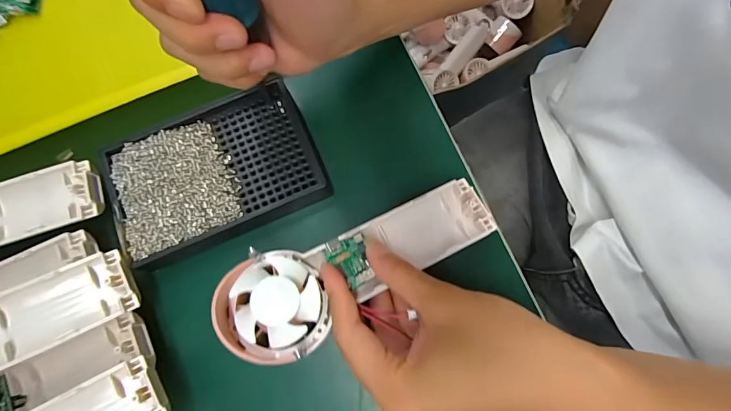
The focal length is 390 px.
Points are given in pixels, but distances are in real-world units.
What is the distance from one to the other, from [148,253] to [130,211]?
0.032 metres

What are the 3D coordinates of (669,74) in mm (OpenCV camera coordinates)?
(211, -91, 273)

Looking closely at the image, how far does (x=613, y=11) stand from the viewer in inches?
10.24

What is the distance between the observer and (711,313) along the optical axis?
0.284 meters

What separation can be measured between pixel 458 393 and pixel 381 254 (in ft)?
0.280

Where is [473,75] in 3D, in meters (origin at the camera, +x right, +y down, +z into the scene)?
(0.217, -0.261, 0.789)

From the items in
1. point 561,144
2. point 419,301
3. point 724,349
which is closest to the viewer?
point 419,301

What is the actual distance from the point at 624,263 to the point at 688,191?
2.87 inches

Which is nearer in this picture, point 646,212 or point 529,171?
point 646,212

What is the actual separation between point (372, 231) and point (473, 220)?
0.229 ft

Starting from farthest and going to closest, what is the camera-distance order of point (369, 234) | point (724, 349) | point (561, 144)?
point (561, 144) > point (724, 349) > point (369, 234)

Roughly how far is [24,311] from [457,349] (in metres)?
0.249

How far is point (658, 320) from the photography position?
323 millimetres

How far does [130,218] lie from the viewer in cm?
26.0

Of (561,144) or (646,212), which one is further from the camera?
(561,144)

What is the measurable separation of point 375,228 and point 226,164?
0.375 feet

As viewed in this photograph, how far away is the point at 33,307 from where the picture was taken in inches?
9.23

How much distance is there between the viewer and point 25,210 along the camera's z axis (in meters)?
0.269

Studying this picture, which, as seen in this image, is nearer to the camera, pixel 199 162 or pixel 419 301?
pixel 419 301

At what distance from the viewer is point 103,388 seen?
228 mm

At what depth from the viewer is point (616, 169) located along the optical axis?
32.6 centimetres

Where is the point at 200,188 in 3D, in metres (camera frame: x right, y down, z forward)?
(-0.112, -0.011, 0.266)

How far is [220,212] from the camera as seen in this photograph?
0.264 m
